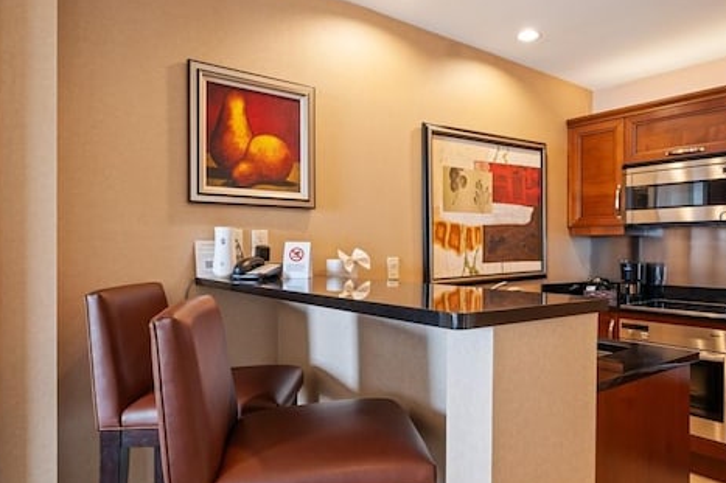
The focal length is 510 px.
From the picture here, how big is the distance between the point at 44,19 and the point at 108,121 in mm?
430

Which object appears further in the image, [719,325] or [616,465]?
[719,325]

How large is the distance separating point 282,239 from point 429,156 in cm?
104

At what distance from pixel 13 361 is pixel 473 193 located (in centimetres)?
243

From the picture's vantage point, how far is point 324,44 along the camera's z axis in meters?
2.62

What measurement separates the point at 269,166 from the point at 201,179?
328 millimetres

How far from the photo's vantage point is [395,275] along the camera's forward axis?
282cm

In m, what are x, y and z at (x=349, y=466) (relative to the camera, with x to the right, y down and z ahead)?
(-0.03, 0.47, 1.07)

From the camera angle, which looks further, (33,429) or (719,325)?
(719,325)

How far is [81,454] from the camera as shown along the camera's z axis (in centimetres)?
201

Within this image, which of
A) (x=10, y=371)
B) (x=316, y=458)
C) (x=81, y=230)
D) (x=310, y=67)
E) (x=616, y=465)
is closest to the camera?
(x=316, y=458)

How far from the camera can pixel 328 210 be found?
263 centimetres

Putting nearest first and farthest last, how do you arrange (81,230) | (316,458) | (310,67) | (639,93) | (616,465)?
(316,458), (616,465), (81,230), (310,67), (639,93)

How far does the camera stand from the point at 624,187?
348 centimetres

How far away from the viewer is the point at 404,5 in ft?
8.82

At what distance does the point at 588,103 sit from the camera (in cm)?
401

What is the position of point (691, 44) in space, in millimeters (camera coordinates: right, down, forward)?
(2087, -1256, 3065)

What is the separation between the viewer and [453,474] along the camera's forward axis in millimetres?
1175

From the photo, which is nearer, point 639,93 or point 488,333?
point 488,333

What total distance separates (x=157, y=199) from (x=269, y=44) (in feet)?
3.01

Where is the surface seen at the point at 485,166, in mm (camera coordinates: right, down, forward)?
(803, -485, 3240)

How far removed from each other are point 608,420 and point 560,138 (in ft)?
9.27

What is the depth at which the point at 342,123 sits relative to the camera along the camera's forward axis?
2.68 meters
